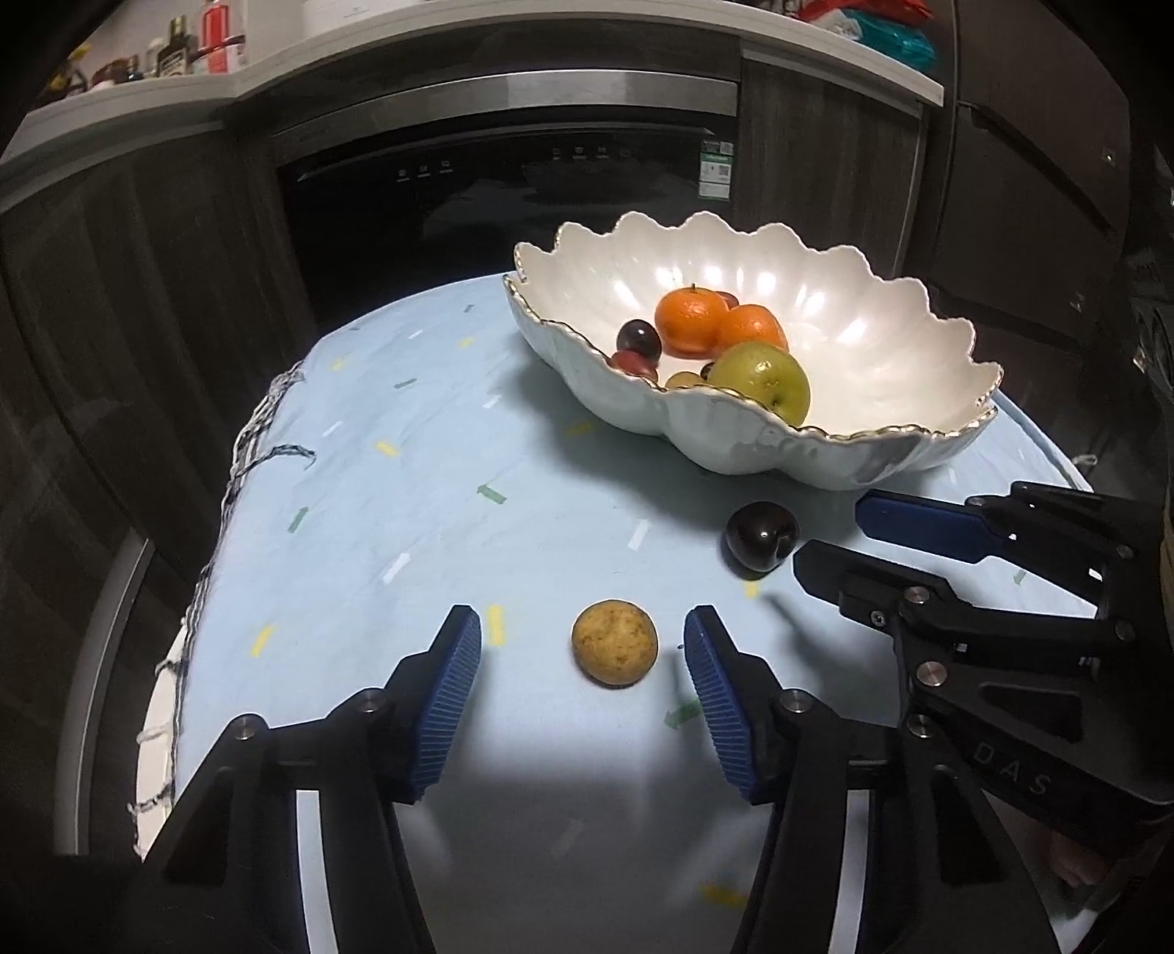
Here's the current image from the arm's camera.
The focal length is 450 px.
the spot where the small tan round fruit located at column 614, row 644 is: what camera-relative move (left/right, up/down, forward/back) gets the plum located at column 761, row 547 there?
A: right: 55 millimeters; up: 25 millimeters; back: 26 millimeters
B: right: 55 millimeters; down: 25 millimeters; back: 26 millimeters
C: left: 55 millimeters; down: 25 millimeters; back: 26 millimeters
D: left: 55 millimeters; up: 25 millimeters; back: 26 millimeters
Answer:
C
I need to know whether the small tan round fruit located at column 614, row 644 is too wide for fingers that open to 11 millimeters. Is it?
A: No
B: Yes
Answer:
B
